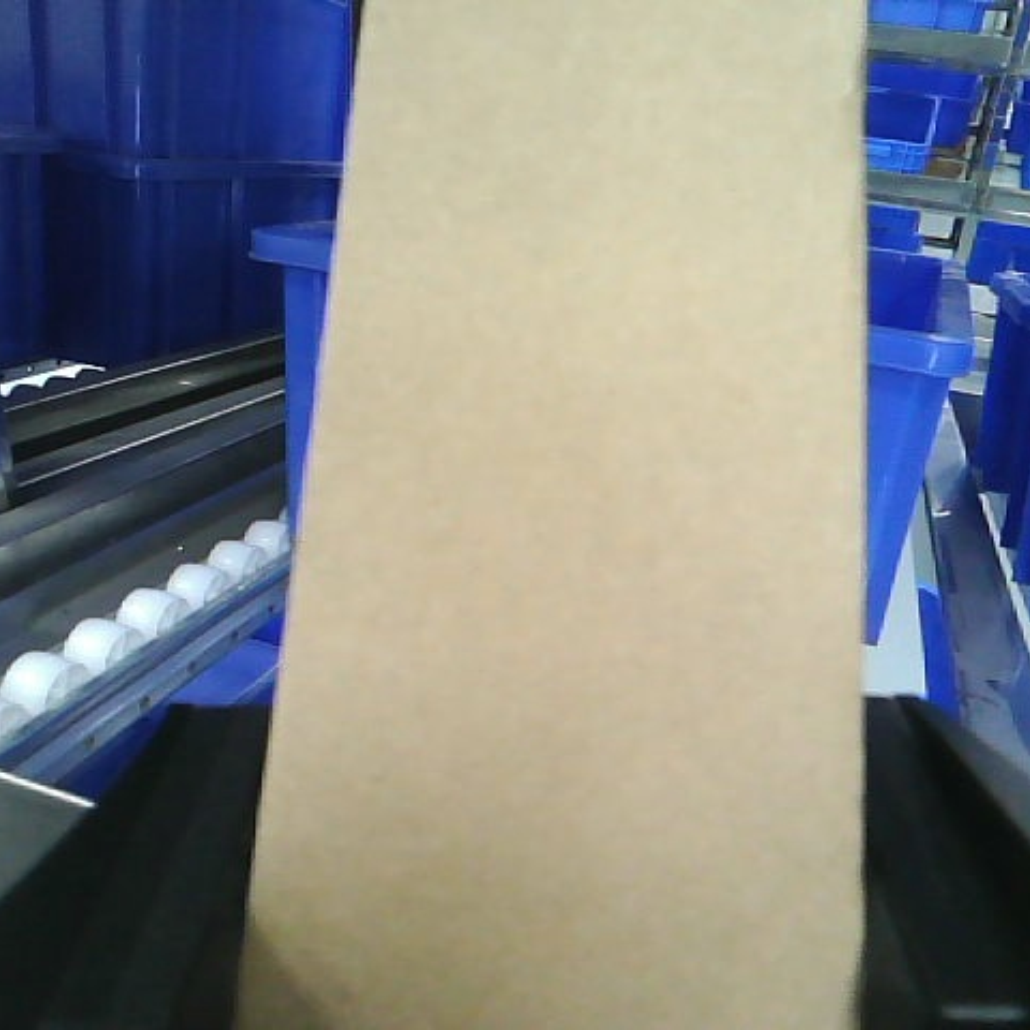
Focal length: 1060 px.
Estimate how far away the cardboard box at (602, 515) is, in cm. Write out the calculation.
Actual size ~ 4.5 cm
Endpoints: (303, 514), (863, 516)
Apparent size = sqrt((863 - 303)**2 + (516 - 514)**2) = 560 px
Depth = focal length * actual size / apparent size = 1060 * 4.5 / 560 = 8.5 cm
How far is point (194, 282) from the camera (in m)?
0.89
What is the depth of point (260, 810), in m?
0.08
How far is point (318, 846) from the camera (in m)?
0.08
